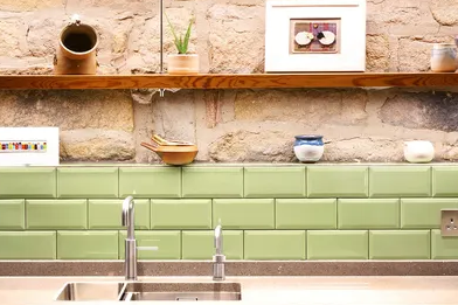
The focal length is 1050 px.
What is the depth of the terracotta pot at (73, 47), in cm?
391.3
